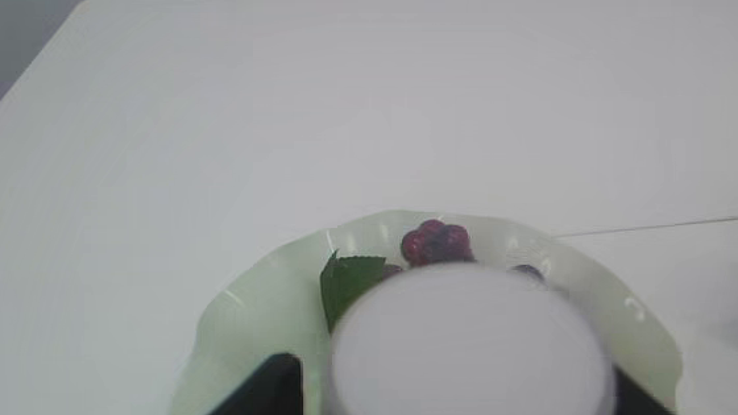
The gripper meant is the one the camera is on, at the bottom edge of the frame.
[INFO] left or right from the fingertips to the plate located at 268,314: left
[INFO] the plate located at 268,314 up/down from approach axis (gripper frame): 0.087 meters down
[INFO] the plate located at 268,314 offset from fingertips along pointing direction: 0.192 meters
